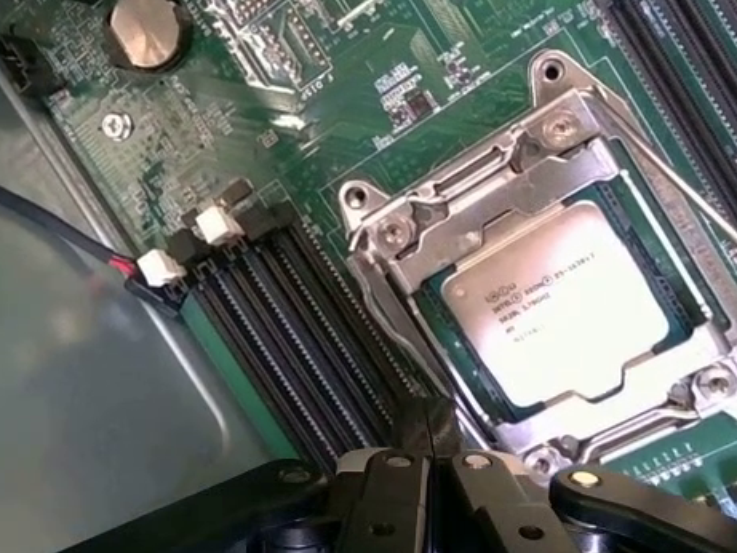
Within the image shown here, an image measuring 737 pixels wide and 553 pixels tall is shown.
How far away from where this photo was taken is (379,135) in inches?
6.18

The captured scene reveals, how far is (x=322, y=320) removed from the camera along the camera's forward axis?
171 millimetres

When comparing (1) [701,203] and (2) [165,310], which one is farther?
(2) [165,310]

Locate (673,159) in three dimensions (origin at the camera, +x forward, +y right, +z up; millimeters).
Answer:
(141, 70, 27)

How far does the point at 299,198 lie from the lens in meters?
0.166

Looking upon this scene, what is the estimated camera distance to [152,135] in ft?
0.561

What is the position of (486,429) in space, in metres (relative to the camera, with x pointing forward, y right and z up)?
(0.164, 0.031, -0.039)

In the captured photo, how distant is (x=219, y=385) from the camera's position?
181mm

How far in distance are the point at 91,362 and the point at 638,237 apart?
132mm

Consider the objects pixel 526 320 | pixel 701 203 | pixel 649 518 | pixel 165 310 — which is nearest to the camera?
pixel 649 518

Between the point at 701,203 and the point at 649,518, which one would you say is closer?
the point at 649,518

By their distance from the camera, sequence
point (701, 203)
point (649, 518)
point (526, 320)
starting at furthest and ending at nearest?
point (526, 320) > point (701, 203) > point (649, 518)

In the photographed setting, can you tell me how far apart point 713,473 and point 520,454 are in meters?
0.048

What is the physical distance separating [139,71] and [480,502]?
134 mm

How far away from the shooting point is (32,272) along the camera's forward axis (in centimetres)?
14.8

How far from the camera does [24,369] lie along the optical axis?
13.3cm

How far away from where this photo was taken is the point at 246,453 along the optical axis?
0.181m

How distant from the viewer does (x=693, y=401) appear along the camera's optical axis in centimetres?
14.9

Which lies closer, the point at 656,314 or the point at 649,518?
the point at 649,518

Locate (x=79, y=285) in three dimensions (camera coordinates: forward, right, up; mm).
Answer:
(159, -73, -2)

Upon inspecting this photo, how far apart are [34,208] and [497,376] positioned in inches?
4.77

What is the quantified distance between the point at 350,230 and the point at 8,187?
0.086m
